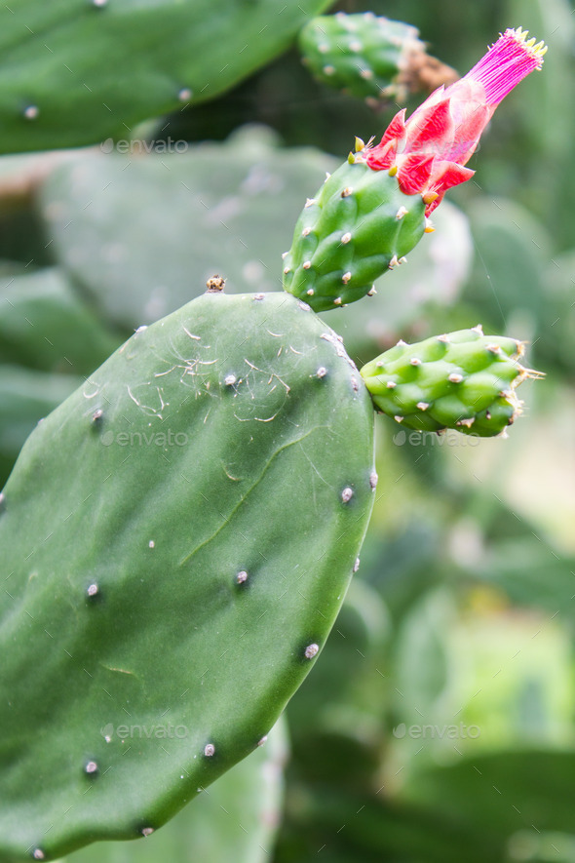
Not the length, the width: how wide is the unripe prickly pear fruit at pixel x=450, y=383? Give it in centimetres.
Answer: 2.2 cm.
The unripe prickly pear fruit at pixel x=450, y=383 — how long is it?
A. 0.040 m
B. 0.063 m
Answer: A
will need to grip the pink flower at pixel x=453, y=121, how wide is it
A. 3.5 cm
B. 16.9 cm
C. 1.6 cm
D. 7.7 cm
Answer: C
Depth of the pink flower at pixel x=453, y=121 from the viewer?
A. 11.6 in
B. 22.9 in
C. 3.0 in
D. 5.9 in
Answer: A
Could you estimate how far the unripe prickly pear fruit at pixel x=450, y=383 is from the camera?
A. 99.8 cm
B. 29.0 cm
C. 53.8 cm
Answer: B
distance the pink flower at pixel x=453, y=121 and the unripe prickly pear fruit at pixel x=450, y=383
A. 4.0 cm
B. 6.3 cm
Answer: B
